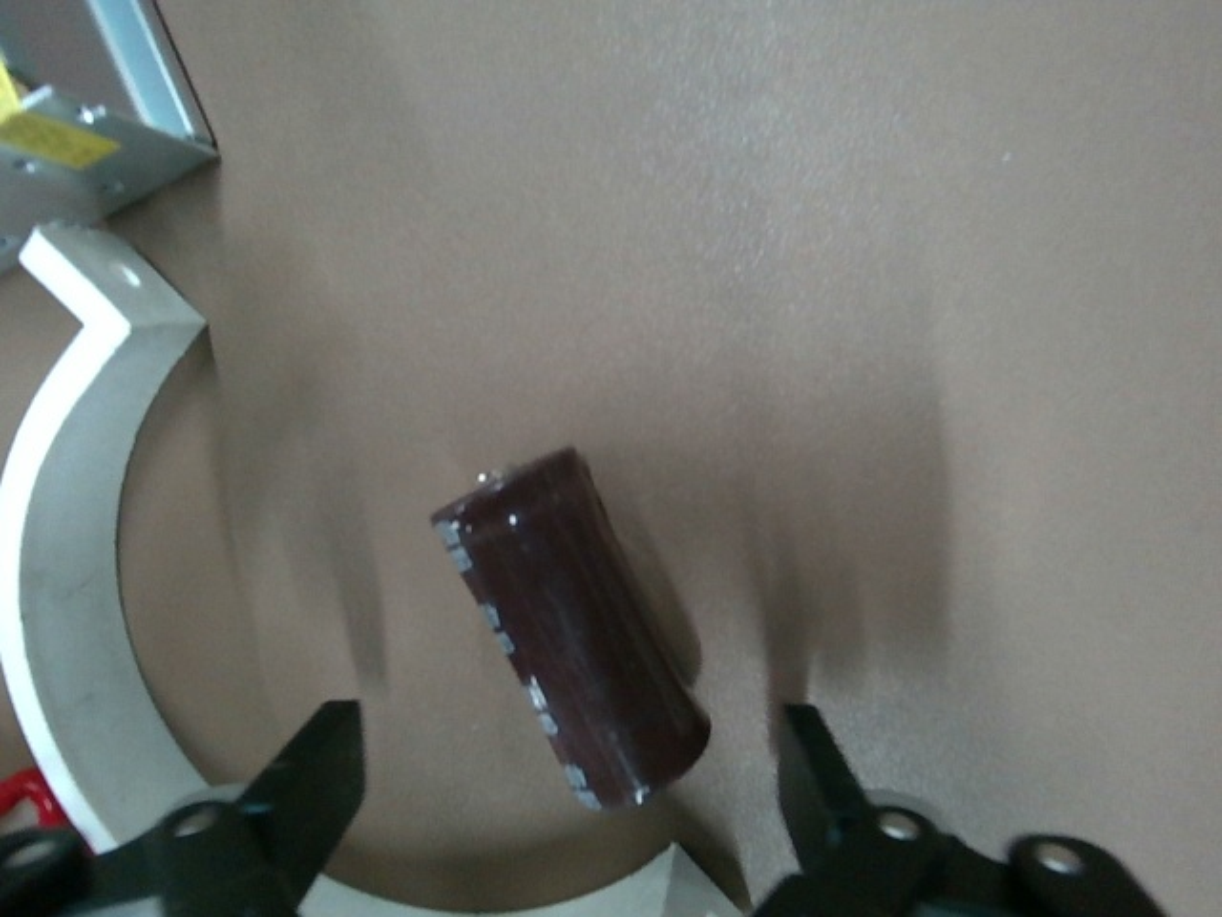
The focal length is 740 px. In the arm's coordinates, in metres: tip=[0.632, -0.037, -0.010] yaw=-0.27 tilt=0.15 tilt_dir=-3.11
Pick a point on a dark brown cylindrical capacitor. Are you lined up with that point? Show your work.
Dark brown cylindrical capacitor: pixel (573, 623)
Going straight down, the gripper lands at: (570, 746)
Gap right in the image ~ 0.008 m
Gap up in the image ~ 0.039 m
Image right, in the arm's axes = (cos(yaw), sin(yaw)) = (cos(-0.27), sin(-0.27)) = (0.964, -0.267)
Image up, in the arm's axes = (-sin(yaw), cos(yaw)) = (0.267, 0.964)
Move = gap right * image right + gap up * image up = 0.008 * (0.964, -0.267) + 0.039 * (0.267, 0.964) = (0.018, 0.035) m
Goal = tip + move = (0.632, -0.037) + (0.018, 0.035) = (0.650, -0.002) m
Length of the move = sqrt(0.018**2 + 0.035**2) = 0.039 m
Lined up (within 0.02 m)? 0.039 >= 0.02, so no
